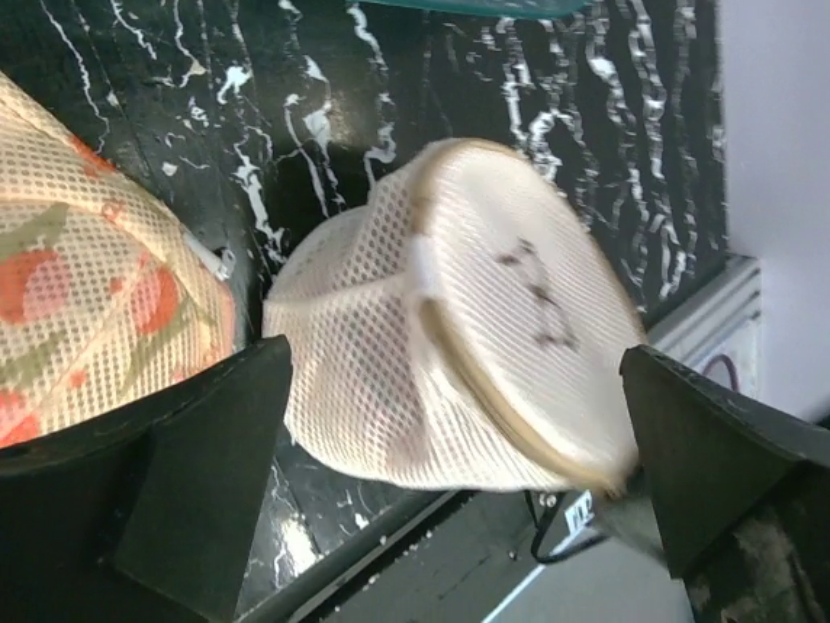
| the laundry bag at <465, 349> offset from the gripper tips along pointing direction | 32 mm |
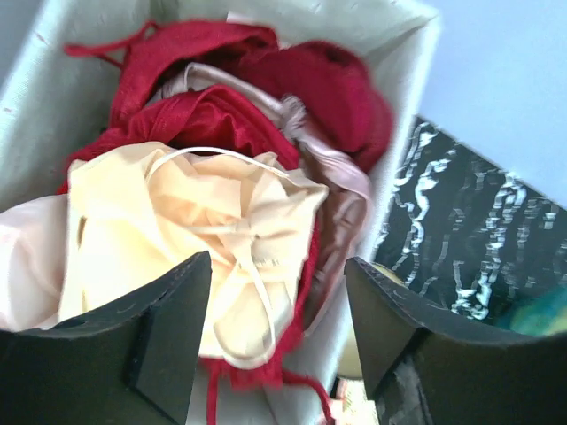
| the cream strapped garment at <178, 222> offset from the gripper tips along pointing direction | 60 mm |
